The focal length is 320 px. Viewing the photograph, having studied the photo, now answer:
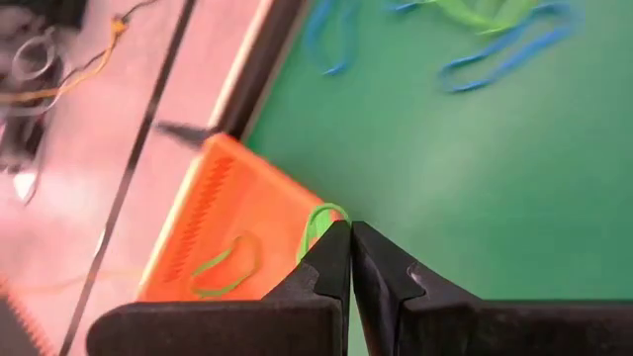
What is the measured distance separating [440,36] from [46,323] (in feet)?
8.58

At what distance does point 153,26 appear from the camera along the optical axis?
5.472 ft

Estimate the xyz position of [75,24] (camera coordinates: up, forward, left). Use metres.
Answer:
(0.993, 2.006, 1.544)

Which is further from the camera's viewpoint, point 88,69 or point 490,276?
point 88,69

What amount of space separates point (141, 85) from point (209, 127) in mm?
1688

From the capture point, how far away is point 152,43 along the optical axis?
5.449 ft

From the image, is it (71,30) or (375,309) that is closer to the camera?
(375,309)

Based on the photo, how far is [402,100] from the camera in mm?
224

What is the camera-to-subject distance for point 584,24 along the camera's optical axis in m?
0.18

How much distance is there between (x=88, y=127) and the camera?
6.164ft

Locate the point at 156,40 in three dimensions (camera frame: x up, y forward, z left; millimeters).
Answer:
(731, 1646, 843)

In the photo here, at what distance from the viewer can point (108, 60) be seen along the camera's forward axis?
1834mm

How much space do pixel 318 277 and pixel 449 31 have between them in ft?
0.68

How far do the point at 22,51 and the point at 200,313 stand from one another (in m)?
2.80

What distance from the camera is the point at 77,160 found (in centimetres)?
191.6

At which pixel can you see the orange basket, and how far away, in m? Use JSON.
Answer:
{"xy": [213, 222], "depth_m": 0.265}

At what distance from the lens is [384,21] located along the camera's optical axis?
23.2 cm

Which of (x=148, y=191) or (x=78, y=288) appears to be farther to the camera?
(x=78, y=288)
